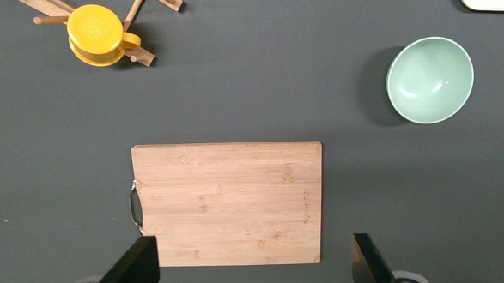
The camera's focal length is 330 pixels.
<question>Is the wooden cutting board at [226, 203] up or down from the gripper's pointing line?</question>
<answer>Down.</answer>
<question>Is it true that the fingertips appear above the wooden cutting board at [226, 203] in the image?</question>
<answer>No.</answer>
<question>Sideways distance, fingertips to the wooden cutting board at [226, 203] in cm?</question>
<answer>Left 8.3 cm.</answer>
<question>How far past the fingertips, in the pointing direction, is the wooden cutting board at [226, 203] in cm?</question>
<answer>Approx. 42.8 cm.</answer>
